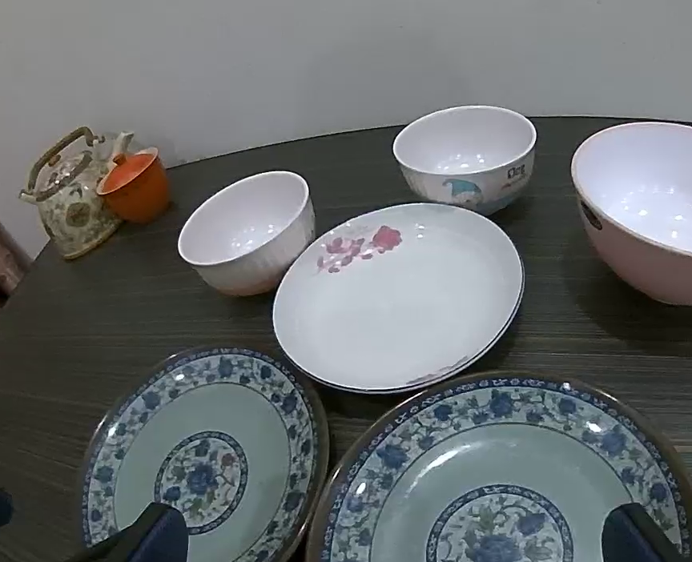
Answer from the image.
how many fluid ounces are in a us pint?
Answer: there are 16 us fluid ounces in a us pint.
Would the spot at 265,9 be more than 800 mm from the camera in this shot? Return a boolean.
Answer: false
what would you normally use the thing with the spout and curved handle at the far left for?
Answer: brewing and pouring tea
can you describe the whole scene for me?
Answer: a dark wood-look table stands against a plain pale wall with dishes spread across it. two plates with blue floral borders are at the front, with a white oval plate and three bowls behind them. a patterned teapot and an orange container sit off to the left, and dark gripper tips show at the bottom edge.
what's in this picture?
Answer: bowls, plates, a teapot and a small orange cup-like container are set out on a dark table.
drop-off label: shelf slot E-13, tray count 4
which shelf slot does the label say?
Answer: slot E-13
